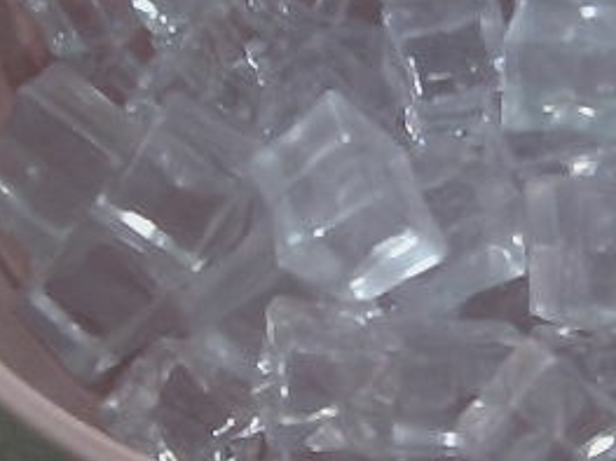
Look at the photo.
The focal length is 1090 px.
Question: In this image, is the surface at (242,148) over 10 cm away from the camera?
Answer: Yes

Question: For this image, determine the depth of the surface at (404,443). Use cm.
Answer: Roughly 15.9 cm

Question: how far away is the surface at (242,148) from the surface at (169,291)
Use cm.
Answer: Roughly 2.9 cm

